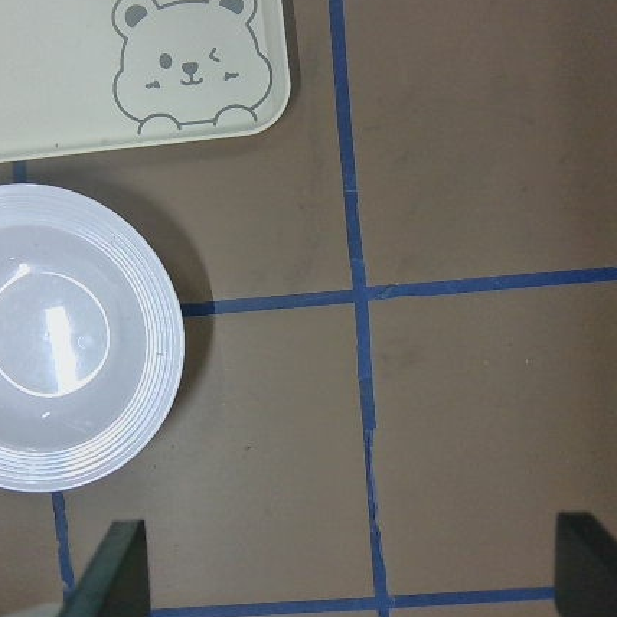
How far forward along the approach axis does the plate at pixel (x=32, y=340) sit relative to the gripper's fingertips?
Depth-wise, along the approach, the plate at pixel (x=32, y=340) lies in front of the fingers by 345 mm.
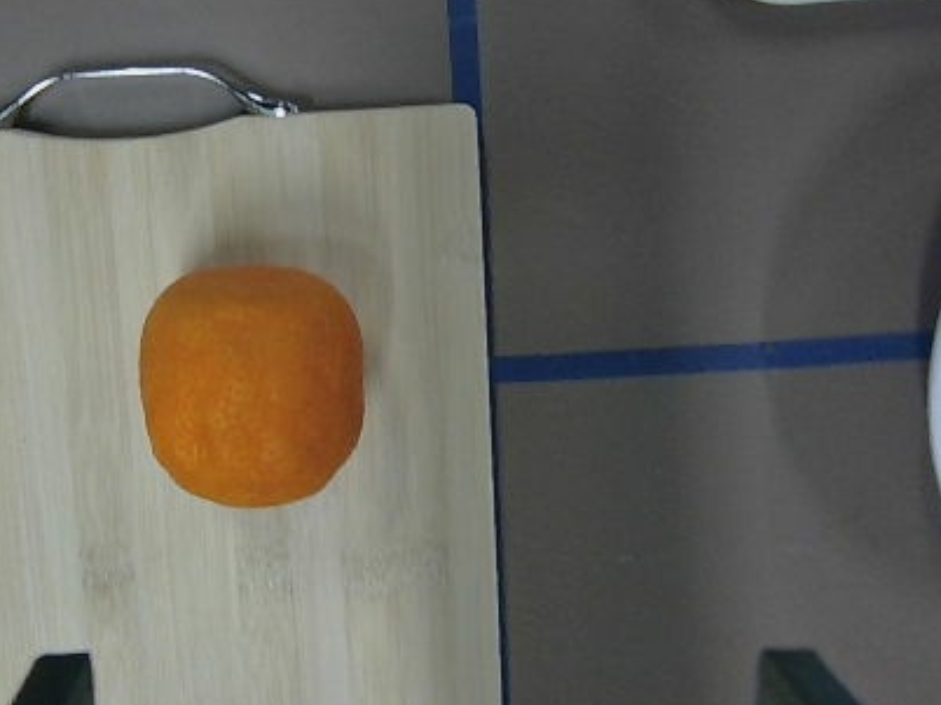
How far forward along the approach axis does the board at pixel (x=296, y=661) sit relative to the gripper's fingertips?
Depth-wise, along the approach, the board lies in front of the fingers by 228 mm.
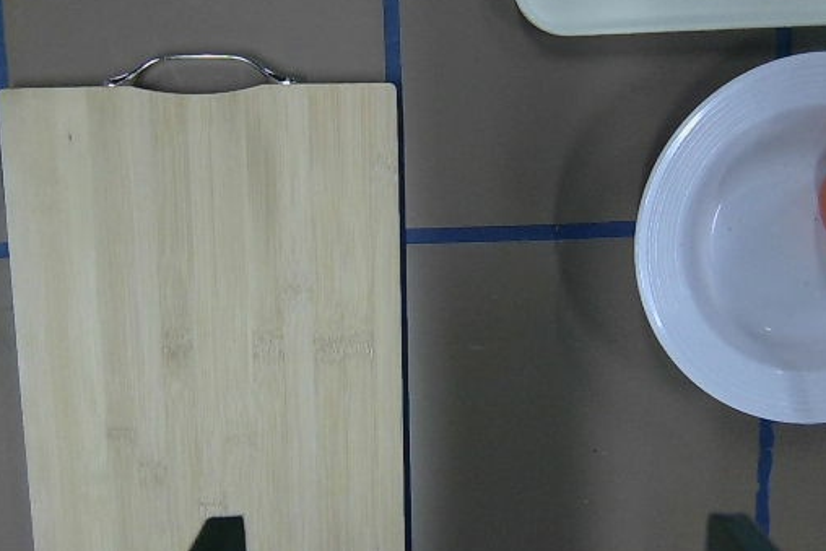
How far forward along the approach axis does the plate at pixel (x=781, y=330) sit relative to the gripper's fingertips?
Depth-wise, along the approach, the plate at pixel (x=781, y=330) lies in front of the fingers by 319 mm.
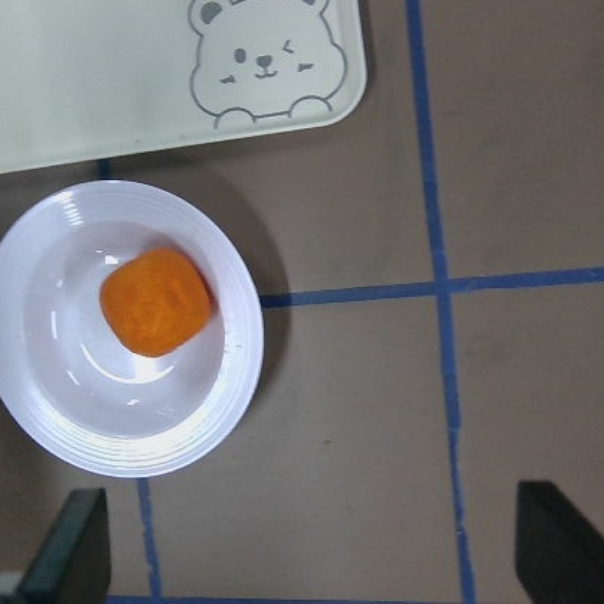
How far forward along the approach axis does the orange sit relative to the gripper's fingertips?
Depth-wise, along the approach, the orange lies in front of the fingers by 290 mm.
